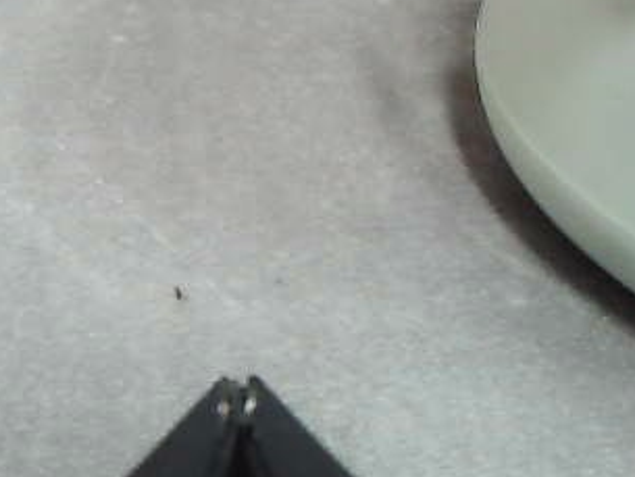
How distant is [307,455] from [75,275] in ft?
0.560

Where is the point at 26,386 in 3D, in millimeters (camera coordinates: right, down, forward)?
(-72, 37, 231)

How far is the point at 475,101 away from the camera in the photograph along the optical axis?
34.6cm

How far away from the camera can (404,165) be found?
313mm

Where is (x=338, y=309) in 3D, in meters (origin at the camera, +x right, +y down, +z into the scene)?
(0.006, 0.020, 0.262)

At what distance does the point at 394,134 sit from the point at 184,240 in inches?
3.54

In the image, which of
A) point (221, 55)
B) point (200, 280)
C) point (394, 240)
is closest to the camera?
point (200, 280)

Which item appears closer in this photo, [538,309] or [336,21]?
[538,309]

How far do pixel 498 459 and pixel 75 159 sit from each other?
0.158 m

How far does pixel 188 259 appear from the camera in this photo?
270 mm

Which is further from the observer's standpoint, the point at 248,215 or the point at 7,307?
the point at 248,215

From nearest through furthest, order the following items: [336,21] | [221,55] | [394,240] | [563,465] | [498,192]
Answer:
[563,465] < [394,240] < [498,192] < [221,55] < [336,21]

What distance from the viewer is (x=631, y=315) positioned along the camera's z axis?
27.2cm

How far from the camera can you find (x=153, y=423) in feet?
0.745

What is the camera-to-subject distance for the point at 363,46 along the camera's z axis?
367 millimetres

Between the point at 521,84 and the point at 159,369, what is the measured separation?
0.126 metres

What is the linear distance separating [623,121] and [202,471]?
6.51 inches

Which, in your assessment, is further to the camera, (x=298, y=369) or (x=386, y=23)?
(x=386, y=23)

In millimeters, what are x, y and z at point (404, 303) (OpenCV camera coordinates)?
(24, 18, 267)

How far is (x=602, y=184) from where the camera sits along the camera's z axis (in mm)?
244

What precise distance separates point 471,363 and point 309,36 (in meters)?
0.168

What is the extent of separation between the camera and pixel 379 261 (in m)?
0.279

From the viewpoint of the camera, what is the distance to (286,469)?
0.333 feet
